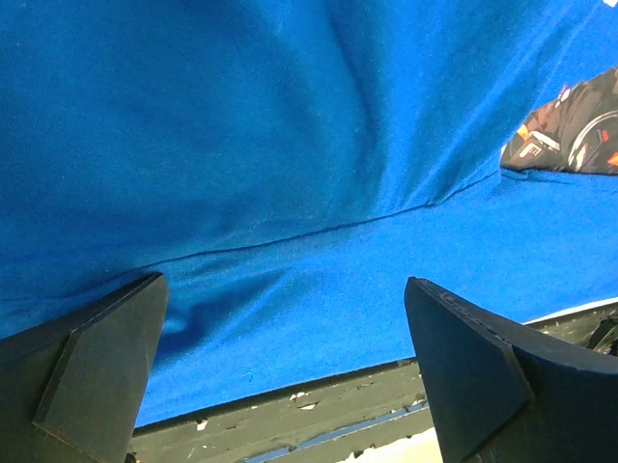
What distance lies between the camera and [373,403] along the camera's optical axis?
287 millimetres

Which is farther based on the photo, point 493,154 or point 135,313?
point 493,154

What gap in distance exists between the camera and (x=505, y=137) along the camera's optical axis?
0.175 metres

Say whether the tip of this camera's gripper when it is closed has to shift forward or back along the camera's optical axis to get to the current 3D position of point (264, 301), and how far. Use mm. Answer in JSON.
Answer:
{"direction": "forward", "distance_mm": 21}

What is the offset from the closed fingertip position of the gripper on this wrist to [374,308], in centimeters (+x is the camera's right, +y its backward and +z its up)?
(4.3, -6.5, -2.0)

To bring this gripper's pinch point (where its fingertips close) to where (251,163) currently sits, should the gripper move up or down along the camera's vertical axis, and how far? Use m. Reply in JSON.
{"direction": "up", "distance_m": 0.040}

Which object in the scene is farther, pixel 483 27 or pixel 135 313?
pixel 483 27

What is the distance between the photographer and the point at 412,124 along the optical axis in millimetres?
152

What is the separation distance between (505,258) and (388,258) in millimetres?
90

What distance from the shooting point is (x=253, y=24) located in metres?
0.106

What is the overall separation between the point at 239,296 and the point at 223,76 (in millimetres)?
85

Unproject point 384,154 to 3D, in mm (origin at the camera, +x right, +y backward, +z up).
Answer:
(27, -151, 28)

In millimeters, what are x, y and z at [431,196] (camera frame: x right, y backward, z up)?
(52, -181, 15)

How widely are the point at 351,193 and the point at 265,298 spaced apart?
55mm

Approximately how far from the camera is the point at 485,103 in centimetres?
16.0

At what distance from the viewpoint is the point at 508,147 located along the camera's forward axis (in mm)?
187

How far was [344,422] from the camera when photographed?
28.5cm

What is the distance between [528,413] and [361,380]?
0.196 meters

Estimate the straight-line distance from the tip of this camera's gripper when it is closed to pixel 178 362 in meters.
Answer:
0.058

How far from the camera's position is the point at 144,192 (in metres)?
0.119

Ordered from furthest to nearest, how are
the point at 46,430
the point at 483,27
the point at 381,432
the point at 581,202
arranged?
the point at 381,432
the point at 581,202
the point at 483,27
the point at 46,430

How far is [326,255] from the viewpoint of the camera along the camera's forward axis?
0.570 ft

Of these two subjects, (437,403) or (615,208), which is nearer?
(437,403)

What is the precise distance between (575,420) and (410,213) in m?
0.124

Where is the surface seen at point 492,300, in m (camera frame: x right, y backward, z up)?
(0.117, -0.271, -0.044)

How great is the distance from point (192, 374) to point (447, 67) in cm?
15.9

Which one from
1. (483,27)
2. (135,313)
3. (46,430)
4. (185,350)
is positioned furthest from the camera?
(185,350)
